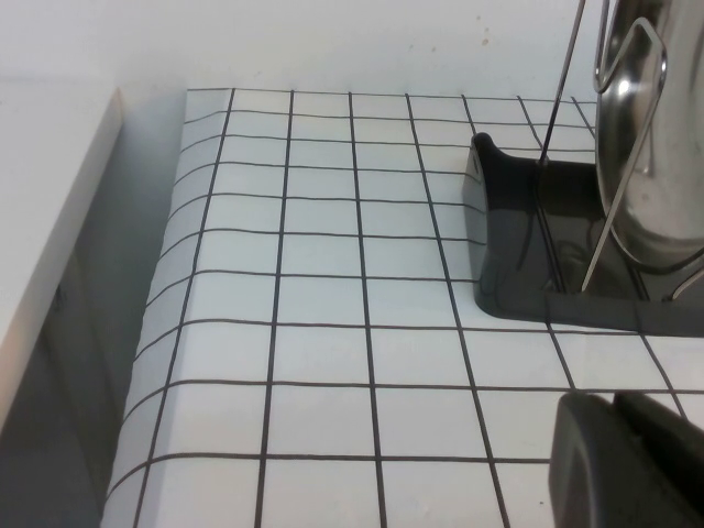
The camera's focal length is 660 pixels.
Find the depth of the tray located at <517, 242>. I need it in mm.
431 mm

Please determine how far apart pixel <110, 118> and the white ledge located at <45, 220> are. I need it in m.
0.15 m

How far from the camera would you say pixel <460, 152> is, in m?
0.51 m

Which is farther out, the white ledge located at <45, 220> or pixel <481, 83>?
pixel <481, 83>

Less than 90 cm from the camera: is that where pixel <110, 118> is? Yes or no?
yes

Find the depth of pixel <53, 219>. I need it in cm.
41 cm

